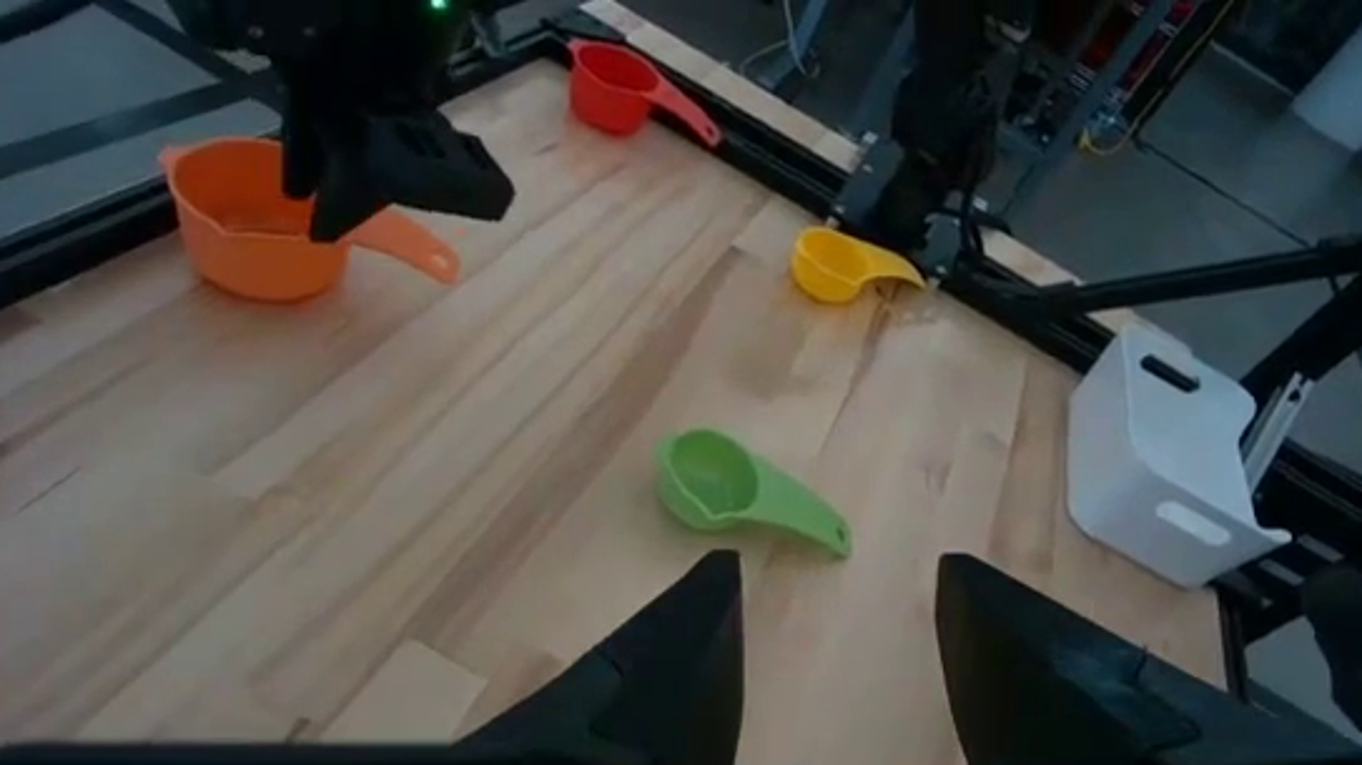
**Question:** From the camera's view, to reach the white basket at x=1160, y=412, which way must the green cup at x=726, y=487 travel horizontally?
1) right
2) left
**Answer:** 1) right

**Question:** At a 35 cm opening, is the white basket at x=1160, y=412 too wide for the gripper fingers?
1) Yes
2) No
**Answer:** 2) No

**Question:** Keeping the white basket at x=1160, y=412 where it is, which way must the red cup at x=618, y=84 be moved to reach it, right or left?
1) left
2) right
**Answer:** 2) right

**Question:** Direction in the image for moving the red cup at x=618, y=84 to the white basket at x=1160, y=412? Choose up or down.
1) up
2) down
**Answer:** 2) down

